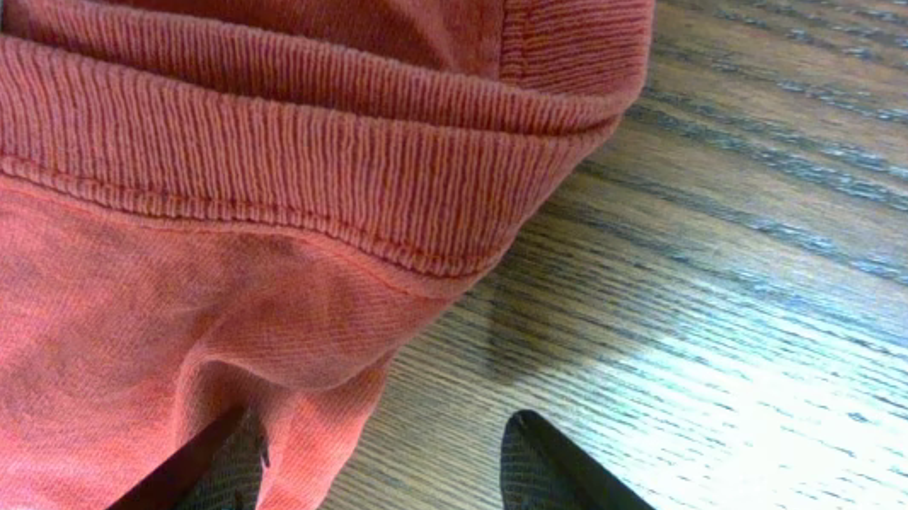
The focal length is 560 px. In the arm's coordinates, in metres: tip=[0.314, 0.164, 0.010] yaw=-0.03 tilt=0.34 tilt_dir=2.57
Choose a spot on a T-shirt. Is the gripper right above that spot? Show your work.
T-shirt: pixel (189, 183)
Where the gripper would land: (410, 376)
Gap right in the picture ~ -0.031 m
Gap up in the picture ~ 0.042 m
Picture right, in the arm's axes = (cos(yaw), sin(yaw)) = (cos(-0.03), sin(-0.03)) = (1.000, -0.030)
Picture up, in the arm's axes = (-sin(yaw), cos(yaw)) = (0.030, 1.000)
Move = gap right * picture right + gap up * picture up = -0.031 * (1.000, -0.030) + 0.042 * (0.030, 1.000) = (-0.030, 0.043) m
Goal = tip + move = (0.314, 0.164) + (-0.030, 0.043) = (0.284, 0.207) m
Length of the move = sqrt((-0.030)**2 + 0.043**2) = 0.052 m
Lined up (within 0.02 m)? 0.052 >= 0.02, so no
